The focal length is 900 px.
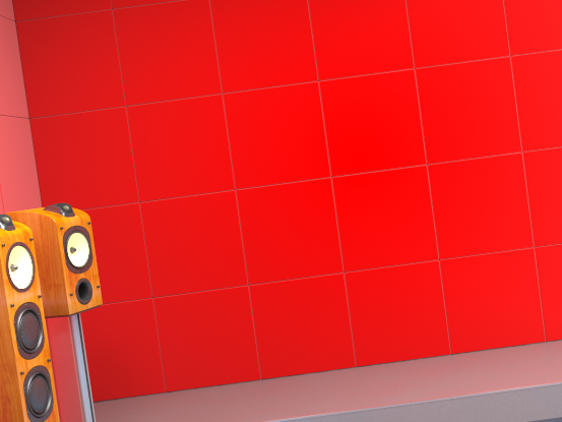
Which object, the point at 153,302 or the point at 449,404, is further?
the point at 153,302

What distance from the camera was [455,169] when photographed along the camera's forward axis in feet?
15.1

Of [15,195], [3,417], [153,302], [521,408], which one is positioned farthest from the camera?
[153,302]

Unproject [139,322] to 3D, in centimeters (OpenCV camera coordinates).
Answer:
(-73, 58, 479)

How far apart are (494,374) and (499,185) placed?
3.32ft

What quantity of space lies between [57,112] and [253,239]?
120cm

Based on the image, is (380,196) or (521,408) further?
(380,196)

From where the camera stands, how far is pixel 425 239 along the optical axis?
464 cm

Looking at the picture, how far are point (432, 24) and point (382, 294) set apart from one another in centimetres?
142

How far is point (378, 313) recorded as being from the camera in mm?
4680

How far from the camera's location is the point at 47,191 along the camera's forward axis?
479cm

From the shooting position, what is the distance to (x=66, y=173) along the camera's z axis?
15.7ft

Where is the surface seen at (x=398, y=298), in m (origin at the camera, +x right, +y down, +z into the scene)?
(0.61, 0.46, 4.66)

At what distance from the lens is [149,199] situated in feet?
15.6

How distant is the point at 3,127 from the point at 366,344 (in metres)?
2.08

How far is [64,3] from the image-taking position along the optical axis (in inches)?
186

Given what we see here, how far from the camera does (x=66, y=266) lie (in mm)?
3452

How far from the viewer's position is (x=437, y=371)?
4.35 meters

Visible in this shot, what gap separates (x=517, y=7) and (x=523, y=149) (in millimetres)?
734

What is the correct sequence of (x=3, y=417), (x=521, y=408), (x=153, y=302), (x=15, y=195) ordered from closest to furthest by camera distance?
(x=3, y=417) → (x=521, y=408) → (x=15, y=195) → (x=153, y=302)

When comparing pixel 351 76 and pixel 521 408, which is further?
pixel 351 76

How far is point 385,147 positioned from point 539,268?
1.02 m

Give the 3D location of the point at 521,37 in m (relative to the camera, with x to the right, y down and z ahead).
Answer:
(1.24, -0.90, 4.53)
